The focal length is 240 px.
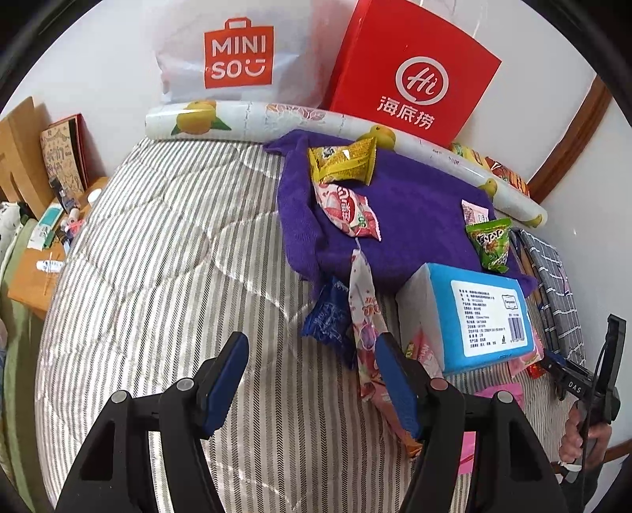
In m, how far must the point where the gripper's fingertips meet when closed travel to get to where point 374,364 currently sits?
0.06

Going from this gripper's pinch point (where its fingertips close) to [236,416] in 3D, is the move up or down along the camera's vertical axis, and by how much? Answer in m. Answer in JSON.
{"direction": "down", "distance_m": 0.066}

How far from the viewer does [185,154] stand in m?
0.26

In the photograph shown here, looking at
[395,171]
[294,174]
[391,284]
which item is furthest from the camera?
[395,171]

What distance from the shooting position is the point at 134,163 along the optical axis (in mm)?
238

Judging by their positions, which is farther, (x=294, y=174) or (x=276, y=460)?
(x=294, y=174)

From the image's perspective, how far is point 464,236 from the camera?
1.003ft

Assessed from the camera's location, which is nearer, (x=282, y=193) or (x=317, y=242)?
(x=317, y=242)

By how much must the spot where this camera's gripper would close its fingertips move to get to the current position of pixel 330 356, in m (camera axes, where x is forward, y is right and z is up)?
(0.054, 0.015, -0.031)

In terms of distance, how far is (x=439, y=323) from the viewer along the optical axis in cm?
15.6

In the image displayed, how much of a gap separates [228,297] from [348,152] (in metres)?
0.20

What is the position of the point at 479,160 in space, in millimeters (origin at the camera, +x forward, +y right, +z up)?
(398, 368, 252)

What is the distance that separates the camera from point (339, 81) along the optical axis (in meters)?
0.26

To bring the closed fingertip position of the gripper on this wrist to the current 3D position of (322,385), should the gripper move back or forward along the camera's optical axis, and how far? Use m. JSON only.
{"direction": "forward", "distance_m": 0.041}

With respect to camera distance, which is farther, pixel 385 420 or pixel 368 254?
pixel 368 254

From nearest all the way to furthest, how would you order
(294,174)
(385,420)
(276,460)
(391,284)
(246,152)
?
1. (276,460)
2. (385,420)
3. (391,284)
4. (294,174)
5. (246,152)

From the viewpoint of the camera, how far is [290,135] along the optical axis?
272 millimetres

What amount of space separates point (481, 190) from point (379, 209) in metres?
0.24

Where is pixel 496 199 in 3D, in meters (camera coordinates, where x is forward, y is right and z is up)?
(0.367, 0.370, 0.150)

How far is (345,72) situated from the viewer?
245mm

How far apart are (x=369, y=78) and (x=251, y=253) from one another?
0.29 metres

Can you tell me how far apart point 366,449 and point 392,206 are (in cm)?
27.1

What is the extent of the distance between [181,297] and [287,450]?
0.475 feet

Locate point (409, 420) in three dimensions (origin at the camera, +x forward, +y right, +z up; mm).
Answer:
(66, 33, -49)

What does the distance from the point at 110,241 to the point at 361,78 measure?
0.37m

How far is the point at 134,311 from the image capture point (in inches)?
6.32

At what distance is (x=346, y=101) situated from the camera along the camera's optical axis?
289 mm
